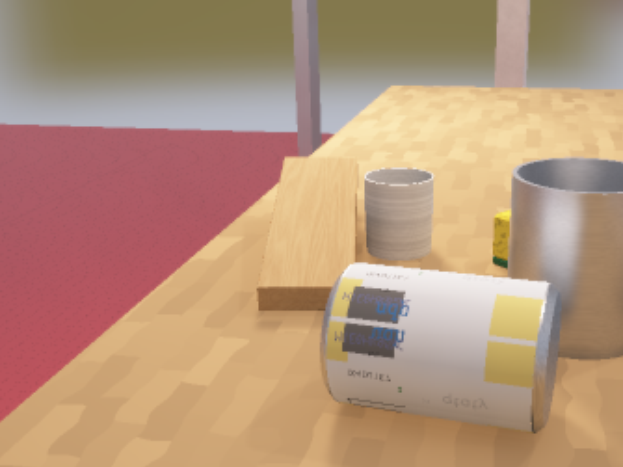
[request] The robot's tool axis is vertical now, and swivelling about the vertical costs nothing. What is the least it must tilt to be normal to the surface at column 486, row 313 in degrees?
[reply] 36
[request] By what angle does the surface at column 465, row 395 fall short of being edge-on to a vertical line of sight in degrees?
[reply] 11
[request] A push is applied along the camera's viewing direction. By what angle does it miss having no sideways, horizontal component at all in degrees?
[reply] 72
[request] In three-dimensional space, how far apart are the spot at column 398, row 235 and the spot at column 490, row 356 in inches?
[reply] 10.7
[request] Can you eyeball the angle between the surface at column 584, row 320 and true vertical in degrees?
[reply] 0
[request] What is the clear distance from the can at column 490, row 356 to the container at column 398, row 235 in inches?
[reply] 6.9
